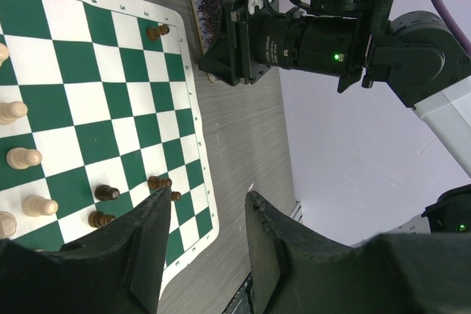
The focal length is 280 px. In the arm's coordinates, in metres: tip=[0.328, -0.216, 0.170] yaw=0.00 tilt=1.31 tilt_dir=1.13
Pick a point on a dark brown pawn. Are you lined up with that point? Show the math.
Dark brown pawn: at (106, 193)
Spot straight below the gripper: (50, 199)
Gap right in the picture: about 0.045 m
Gap up in the picture: about 0.008 m
Picture right, in the arm's axes = (cos(yaw), sin(yaw)) = (cos(0.00), sin(0.00)) = (1.000, 0.000)
Picture up, in the arm's axes = (-sin(yaw), cos(yaw)) = (0.000, 1.000)
Move = gap right * picture right + gap up * picture up = 0.045 * (1.000, 0.000) + 0.008 * (0.000, 1.000) = (0.045, 0.008) m
Goal = tip + move = (0.328, -0.216) + (0.045, 0.008) = (0.373, -0.208) m
Distance to move = sqrt(0.045^2 + 0.008^2) = 0.046 m
Lined up (within 0.02 m)? 0.046 >= 0.02, so no
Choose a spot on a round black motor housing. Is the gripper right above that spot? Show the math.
Round black motor housing: at (302, 44)
Spot straight below the gripper: (50, 199)
Gap right in the picture: about 0.150 m
Gap up in the picture: about 0.162 m
Picture right, in the arm's axes = (cos(yaw), sin(yaw)) = (cos(0.00), sin(0.00)) = (1.000, 0.000)
Picture up, in the arm's axes = (-sin(yaw), cos(yaw)) = (0.000, 1.000)
Move = gap right * picture right + gap up * picture up = 0.150 * (1.000, 0.000) + 0.162 * (0.000, 1.000) = (0.150, 0.162) m
Goal = tip + move = (0.328, -0.216) + (0.150, 0.162) = (0.478, -0.054) m
Distance to move = sqrt(0.150^2 + 0.162^2) = 0.221 m
Lined up (within 0.02 m)? 0.221 >= 0.02, so no
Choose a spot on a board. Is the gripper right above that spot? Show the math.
Board: at (102, 82)
Spot straight below the gripper: (50, 199)
Gap right in the picture: about 0.036 m
Gap up in the picture: about 0.117 m
Picture right, in the arm's axes = (cos(yaw), sin(yaw)) = (cos(0.00), sin(0.00)) = (1.000, 0.000)
Picture up, in the arm's axes = (-sin(yaw), cos(yaw)) = (0.000, 1.000)
Move = gap right * picture right + gap up * picture up = 0.036 * (1.000, 0.000) + 0.117 * (0.000, 1.000) = (0.036, 0.117) m
Goal = tip + move = (0.328, -0.216) + (0.036, 0.117) = (0.364, -0.099) m
Distance to move = sqrt(0.036^2 + 0.117^2) = 0.122 m
Lined up (within 0.02 m)? 0.122 >= 0.02, so no
